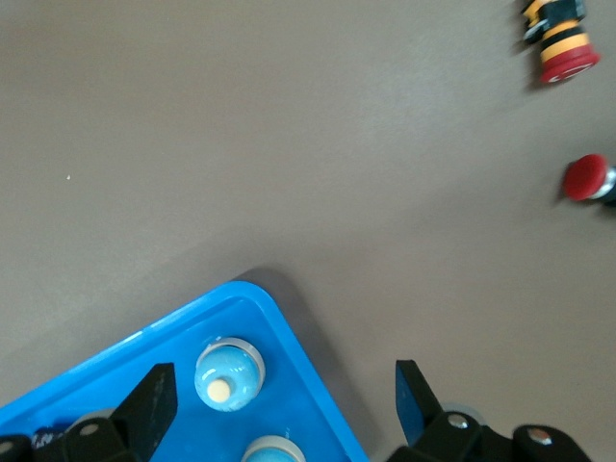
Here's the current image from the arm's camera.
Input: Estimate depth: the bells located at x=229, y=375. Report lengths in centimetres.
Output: about 32.3 cm
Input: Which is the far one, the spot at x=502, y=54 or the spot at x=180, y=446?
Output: the spot at x=180, y=446
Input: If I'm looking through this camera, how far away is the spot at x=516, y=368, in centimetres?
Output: about 34.3 cm
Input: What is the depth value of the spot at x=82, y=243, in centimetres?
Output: about 36.1 cm
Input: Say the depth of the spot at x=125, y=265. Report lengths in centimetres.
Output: about 36.0 cm
